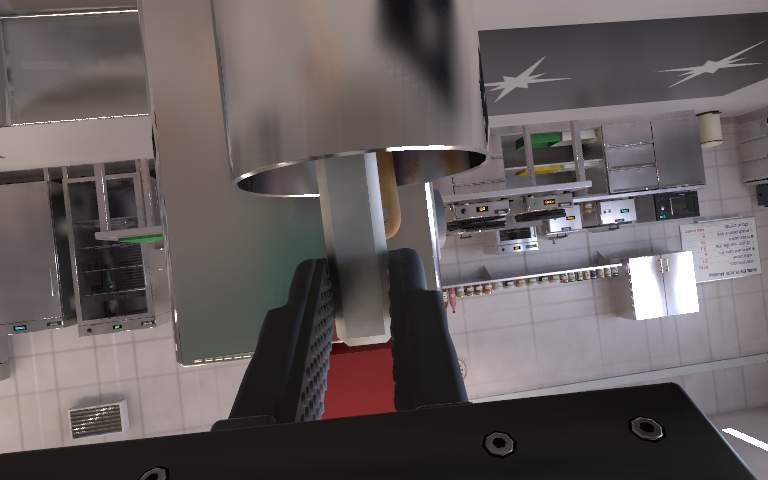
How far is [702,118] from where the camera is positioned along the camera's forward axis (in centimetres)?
546.6

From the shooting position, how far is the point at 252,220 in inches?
10.59

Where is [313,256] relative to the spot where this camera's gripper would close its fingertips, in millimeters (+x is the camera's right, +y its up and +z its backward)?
(-32, 4, -108)

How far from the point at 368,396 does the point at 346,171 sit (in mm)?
76

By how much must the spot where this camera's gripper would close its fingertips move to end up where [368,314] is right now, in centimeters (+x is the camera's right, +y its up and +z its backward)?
(0.3, -1.1, 0.7)

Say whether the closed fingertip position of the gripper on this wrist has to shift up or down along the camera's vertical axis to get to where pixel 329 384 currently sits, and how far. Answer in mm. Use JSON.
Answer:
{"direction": "down", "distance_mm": 36}

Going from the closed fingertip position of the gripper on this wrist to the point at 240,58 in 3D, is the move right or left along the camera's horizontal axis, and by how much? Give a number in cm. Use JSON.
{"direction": "left", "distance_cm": 3.3}

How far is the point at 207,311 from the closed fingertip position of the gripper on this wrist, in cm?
13.8

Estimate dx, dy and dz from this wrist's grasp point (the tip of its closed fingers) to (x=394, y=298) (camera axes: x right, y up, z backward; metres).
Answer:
(0.011, -0.003, 0.033)

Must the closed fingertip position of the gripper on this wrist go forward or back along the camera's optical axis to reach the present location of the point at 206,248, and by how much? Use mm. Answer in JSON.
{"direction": "forward", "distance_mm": 102}

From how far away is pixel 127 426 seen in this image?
16.402 feet

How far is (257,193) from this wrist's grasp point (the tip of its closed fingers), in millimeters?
54

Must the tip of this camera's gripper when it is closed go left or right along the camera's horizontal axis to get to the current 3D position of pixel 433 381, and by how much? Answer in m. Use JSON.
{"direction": "right", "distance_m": 0.018}

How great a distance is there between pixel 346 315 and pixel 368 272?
0.052 ft

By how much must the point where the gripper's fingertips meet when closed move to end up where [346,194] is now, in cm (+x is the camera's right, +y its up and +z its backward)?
(-0.4, 2.8, 1.0)

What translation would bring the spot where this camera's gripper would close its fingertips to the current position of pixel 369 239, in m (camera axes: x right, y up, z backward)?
(0.003, 0.014, 0.009)

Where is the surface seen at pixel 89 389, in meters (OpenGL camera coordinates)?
(-3.091, -1.569, -5.009)

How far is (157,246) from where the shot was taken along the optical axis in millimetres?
3134

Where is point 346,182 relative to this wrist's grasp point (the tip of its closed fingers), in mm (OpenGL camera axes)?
(-4, 32, 10)
